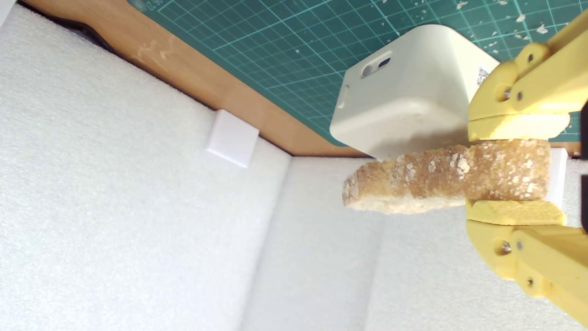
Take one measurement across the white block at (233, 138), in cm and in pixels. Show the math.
Actual size: about 7.7 cm
Edges: (212, 128), (253, 148)
Apparent size = sqrt((253 - 212)^2 + (148 - 128)^2) = 46 px
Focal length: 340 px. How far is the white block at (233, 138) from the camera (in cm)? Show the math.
Distance = focal length * actual size / apparent size = 340 * 7.7 / 46 = 56.9 cm
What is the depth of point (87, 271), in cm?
41.3
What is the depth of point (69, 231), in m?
0.402
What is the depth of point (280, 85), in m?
0.379
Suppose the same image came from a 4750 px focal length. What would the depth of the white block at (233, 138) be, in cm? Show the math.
Distance = focal length * actual size / apparent size = 4750 * 7.7 / 46 = 795.1 cm
